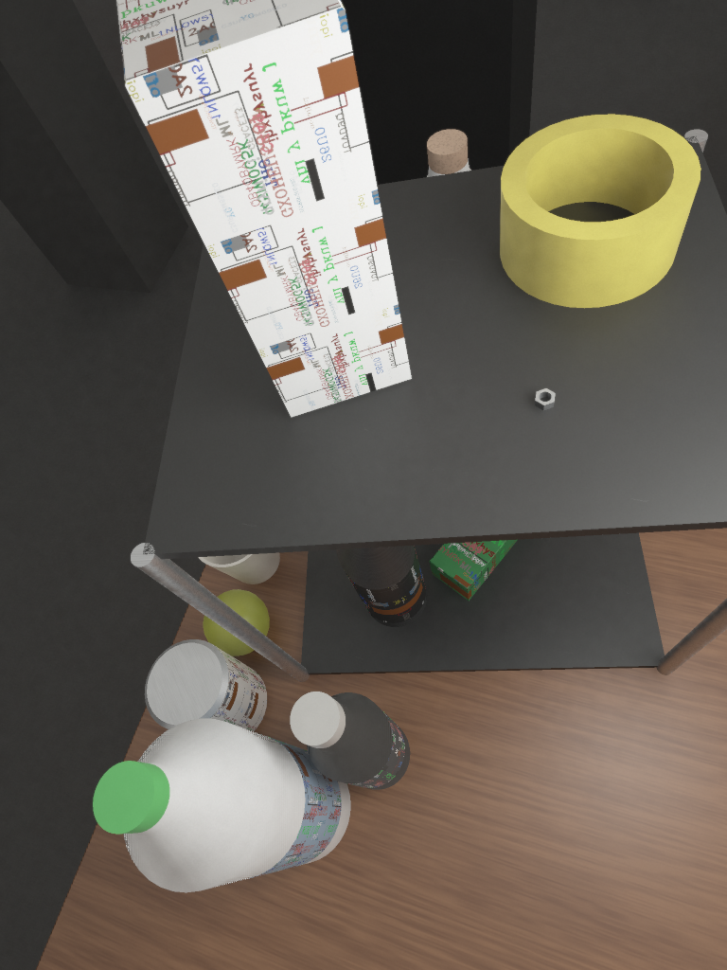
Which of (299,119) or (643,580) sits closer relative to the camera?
(299,119)

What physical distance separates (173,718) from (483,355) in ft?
1.23

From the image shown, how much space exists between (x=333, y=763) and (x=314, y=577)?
253mm

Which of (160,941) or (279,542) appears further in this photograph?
(160,941)

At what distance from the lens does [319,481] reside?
0.33m

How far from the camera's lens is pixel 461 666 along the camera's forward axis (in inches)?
22.72

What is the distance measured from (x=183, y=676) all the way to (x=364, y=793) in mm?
193

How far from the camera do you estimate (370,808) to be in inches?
21.35

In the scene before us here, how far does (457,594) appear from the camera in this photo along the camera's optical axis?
0.61 metres

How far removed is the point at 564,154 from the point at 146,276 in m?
1.80

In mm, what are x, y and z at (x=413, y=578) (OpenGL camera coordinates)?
(42, -79, -526)

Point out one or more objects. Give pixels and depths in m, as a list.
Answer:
- nut [544, 394]: 0.327 m

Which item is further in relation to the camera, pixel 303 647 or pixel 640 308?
pixel 303 647

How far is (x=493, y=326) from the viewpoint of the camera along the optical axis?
358 mm

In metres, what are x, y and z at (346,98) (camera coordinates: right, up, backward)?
(-0.006, 0.133, -0.212)

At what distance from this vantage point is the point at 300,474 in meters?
0.33

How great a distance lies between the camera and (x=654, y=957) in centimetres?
46.2

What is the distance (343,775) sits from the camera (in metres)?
0.42
